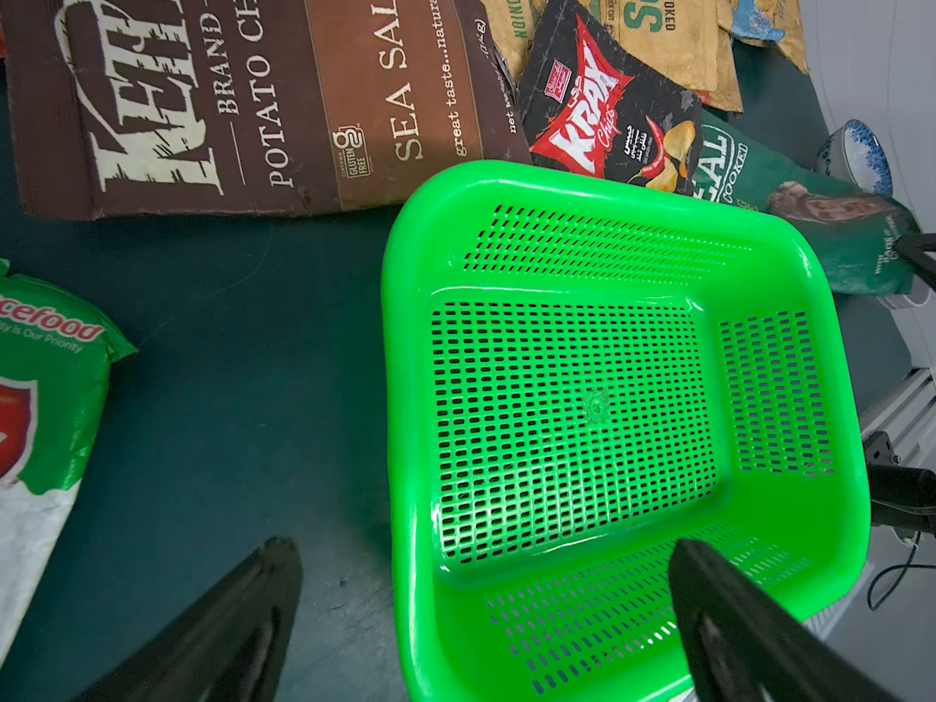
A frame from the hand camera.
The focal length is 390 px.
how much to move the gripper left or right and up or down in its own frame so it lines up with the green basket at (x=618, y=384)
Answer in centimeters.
In the gripper's frame, pointing the fingers straight at the green basket at (x=618, y=384) calls for a shift of 11.2 centimeters right and 9.2 centimeters down.
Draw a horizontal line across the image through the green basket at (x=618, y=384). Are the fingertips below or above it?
In the image, the fingertips are below the green basket at (x=618, y=384).
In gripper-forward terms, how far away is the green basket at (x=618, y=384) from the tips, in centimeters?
21.8 centimeters in the pointing direction.
